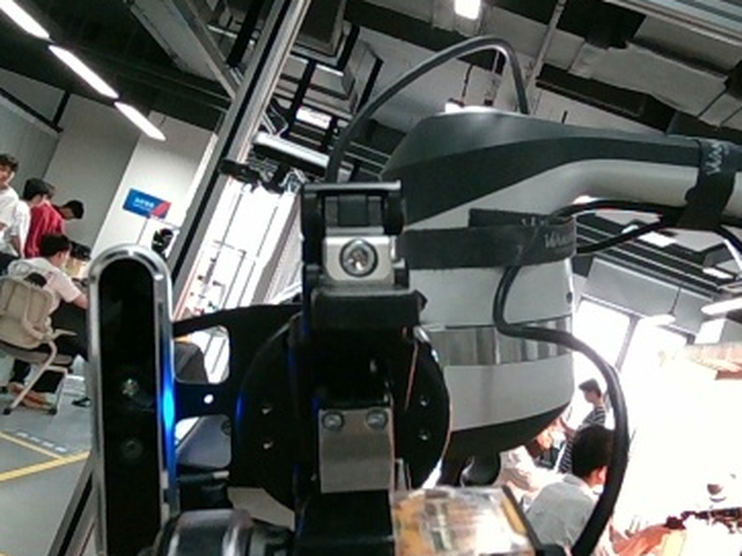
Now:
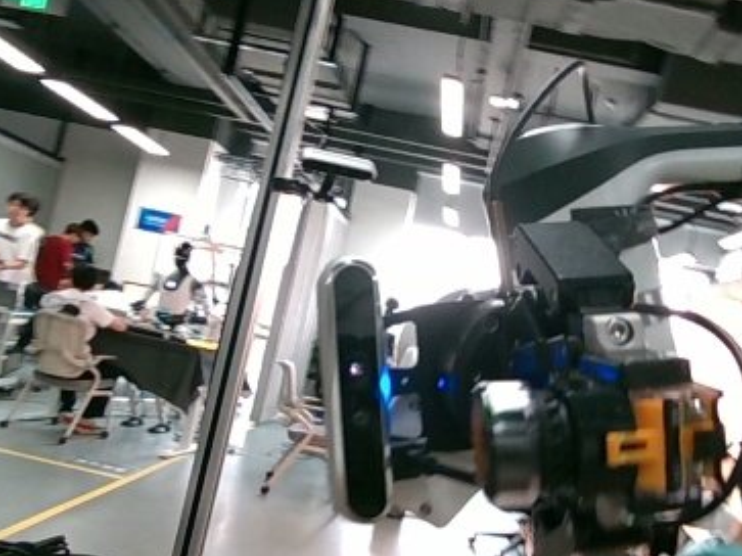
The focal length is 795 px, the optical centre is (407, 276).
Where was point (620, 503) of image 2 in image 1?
moved
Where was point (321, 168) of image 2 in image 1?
[275, 157]
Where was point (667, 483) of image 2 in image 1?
moved
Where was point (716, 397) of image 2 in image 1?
moved
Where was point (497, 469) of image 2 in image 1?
moved
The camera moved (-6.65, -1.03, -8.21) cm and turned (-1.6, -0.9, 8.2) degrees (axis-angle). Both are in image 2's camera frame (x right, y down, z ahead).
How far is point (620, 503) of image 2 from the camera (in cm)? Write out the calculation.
In image 1: it moved, so can't triangulate
Depth by eye ~ 31.0 cm
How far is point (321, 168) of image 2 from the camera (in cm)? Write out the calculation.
In image 1: (275, 157)
Lens distortion: small
Without the rotation = (275, 157) rotated by (1.6, 0.9, -8.2) degrees = (270, 154)
Parallax in x = 270 - 321 = -51 px
Pixels from centre = 270 - 407 = -137 px
Depth = (focal length * move right - pixels from centre * move ahead) / parallax = (795 * (-6.65) - (-137) * (-8.21)) / (-51) = (-5286.75 - 1124.77) / (-51) = -6411.52 / (-51) = 125.7 cm
